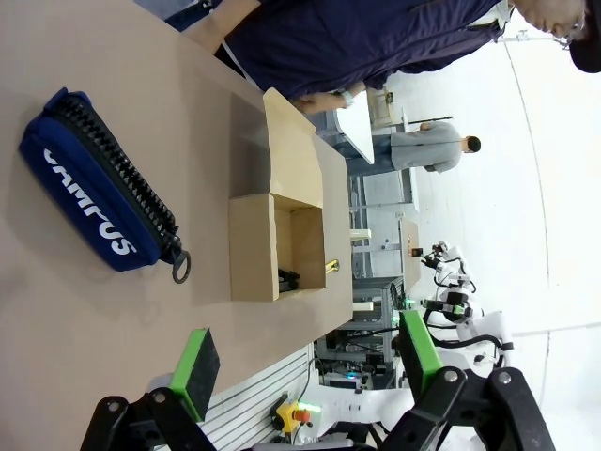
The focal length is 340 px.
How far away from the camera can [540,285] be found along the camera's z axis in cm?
340.7

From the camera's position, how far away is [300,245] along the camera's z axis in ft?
2.600

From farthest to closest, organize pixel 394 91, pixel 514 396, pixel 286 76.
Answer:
pixel 394 91
pixel 286 76
pixel 514 396

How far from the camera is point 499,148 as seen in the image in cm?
363.4

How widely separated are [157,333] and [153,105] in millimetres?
317

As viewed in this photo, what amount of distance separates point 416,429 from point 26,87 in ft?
1.385

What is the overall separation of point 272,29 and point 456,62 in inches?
168.06

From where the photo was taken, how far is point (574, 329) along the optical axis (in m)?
3.160

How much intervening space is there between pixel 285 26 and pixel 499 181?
3.927m

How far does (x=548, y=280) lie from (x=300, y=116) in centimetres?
410.8

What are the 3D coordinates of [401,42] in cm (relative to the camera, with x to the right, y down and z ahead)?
(20.6, -38.5, 60.4)

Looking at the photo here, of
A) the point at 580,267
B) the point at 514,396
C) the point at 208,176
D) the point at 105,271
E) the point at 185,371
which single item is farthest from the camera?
the point at 580,267

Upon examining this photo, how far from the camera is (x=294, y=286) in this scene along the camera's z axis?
2.465 ft

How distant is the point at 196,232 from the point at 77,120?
0.910 ft

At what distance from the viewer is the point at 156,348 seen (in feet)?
1.353

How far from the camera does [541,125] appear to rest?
3.366m

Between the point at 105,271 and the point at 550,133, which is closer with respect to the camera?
the point at 105,271

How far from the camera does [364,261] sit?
388.1cm

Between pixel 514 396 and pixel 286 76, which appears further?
pixel 286 76

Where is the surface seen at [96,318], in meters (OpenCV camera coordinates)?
(-0.236, 0.102, 0.334)

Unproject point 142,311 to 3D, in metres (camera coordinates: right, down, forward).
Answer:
(-0.206, 0.105, 0.400)

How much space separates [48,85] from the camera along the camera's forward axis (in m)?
0.278

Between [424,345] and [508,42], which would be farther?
[508,42]
